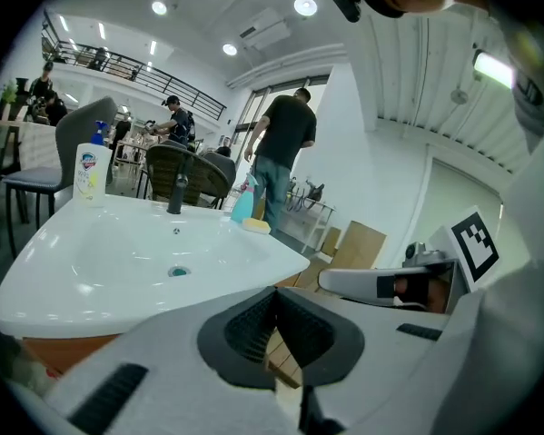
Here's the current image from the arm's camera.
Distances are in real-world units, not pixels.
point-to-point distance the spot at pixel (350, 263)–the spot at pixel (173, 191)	7.8 ft
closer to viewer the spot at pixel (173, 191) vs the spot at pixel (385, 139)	The spot at pixel (173, 191)
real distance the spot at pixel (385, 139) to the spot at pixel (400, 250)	6.1 ft
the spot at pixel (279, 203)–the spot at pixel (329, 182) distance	4.8 ft
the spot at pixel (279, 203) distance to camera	4.3 ft
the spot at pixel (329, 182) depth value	7.6 ft
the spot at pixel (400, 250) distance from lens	5.2 ft
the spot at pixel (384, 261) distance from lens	5.6 ft
